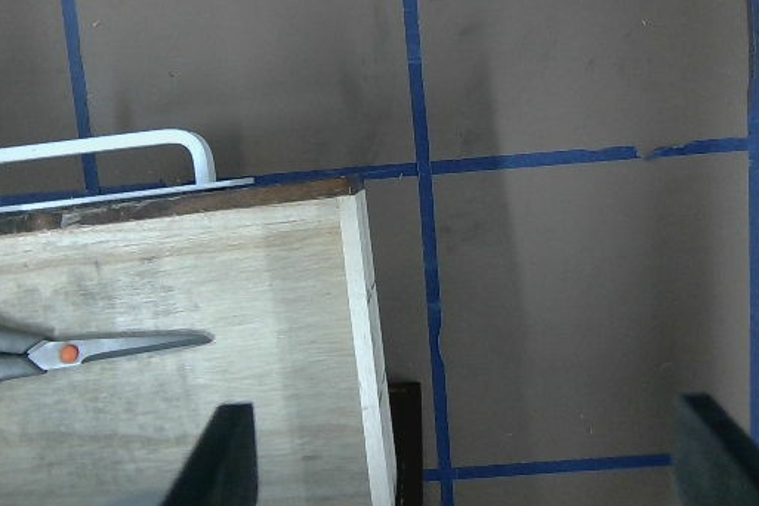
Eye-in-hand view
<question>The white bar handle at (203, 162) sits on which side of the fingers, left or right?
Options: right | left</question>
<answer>left</answer>
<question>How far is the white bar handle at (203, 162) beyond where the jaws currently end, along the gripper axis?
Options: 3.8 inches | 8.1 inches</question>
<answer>8.1 inches</answer>
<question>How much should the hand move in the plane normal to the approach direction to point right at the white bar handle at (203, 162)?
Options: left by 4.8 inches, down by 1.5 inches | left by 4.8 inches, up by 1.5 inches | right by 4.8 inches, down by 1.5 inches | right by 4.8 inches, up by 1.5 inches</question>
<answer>left by 4.8 inches, up by 1.5 inches</answer>
